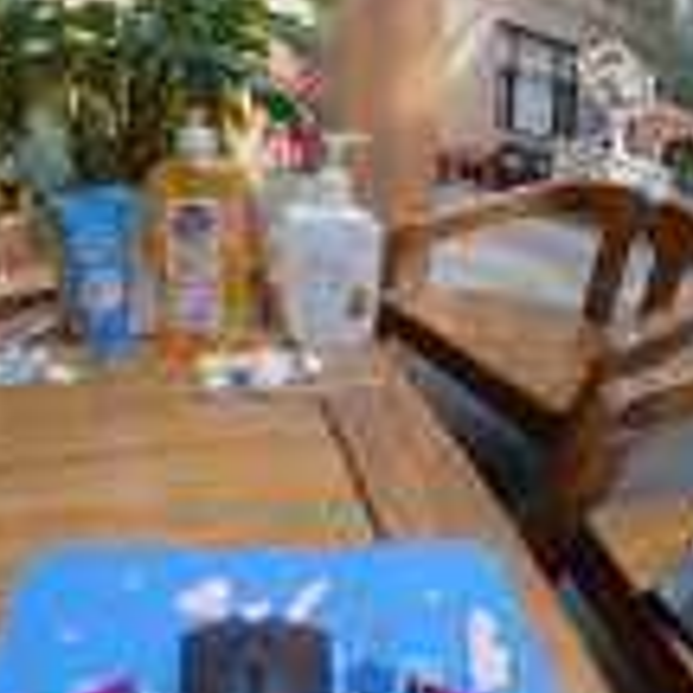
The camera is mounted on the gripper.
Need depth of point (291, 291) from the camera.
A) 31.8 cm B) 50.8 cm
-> B
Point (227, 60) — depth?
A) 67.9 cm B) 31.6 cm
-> A
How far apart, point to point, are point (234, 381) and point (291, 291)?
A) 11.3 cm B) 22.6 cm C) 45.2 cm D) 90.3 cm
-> A
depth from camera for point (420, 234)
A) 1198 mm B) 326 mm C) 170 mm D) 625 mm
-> A
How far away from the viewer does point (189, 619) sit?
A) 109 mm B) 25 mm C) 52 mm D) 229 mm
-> D
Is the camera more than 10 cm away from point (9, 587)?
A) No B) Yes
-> B
